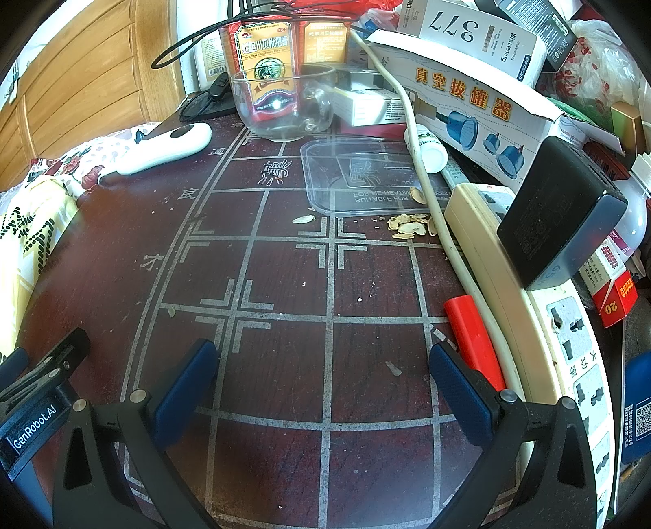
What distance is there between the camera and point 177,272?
15.0 cm

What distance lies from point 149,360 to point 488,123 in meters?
0.30

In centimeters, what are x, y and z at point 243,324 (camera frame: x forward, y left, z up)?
(13.0, 4.4, -2.9)

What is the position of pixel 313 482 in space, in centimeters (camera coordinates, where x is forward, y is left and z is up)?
(8.3, 0.4, -9.6)

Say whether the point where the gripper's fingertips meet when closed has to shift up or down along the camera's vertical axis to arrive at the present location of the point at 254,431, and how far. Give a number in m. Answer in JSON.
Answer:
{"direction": "down", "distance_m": 0.039}

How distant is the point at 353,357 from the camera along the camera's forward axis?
0.12 meters

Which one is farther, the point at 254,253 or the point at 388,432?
the point at 254,253

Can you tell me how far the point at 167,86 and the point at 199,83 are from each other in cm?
9.1

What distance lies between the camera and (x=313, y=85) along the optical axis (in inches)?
7.72

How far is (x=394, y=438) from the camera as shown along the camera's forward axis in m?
0.10

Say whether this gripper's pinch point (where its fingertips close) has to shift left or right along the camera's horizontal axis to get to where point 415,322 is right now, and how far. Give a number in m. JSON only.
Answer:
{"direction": "right", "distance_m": 0.050}

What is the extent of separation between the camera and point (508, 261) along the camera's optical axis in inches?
4.33

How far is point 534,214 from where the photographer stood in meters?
0.08

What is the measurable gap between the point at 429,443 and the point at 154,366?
15.2 centimetres

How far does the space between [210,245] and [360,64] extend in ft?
1.04

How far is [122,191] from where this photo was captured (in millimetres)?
215

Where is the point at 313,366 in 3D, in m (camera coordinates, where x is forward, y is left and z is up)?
(0.117, 0.005, -0.047)

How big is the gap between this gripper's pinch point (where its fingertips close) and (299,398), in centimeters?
3.5

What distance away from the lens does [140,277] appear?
0.481 ft

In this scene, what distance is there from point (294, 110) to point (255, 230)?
140 millimetres

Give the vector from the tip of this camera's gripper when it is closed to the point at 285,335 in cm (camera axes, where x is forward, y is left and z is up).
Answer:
(-0.2, 2.1, 0.3)

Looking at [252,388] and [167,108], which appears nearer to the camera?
[252,388]

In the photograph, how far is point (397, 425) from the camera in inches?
3.88

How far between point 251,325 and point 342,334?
0.162 feet

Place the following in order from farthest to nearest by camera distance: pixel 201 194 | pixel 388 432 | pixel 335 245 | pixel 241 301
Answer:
pixel 201 194 → pixel 335 245 → pixel 241 301 → pixel 388 432

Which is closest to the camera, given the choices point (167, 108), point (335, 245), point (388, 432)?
point (388, 432)

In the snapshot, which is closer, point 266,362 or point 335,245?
point 266,362
